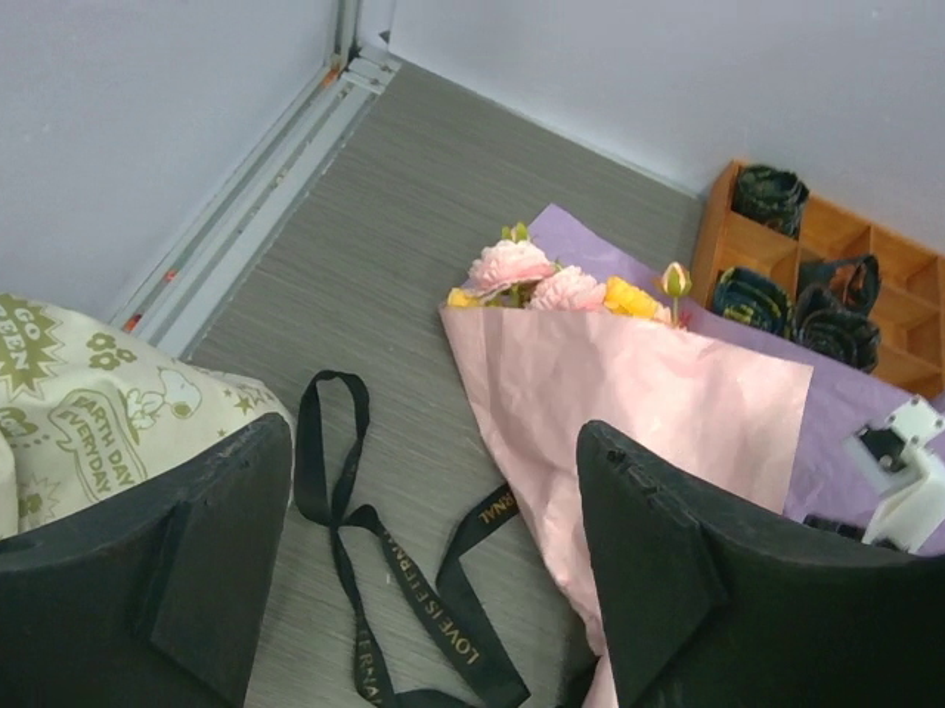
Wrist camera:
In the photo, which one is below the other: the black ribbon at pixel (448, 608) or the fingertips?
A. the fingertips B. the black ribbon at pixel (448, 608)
B
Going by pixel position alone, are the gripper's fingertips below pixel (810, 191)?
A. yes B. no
A
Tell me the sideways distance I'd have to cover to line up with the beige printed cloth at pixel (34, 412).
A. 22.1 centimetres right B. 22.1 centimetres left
B
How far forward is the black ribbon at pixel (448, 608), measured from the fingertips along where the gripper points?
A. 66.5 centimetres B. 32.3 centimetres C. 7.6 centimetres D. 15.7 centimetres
C
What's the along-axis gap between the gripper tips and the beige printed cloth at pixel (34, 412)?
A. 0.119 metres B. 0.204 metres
A
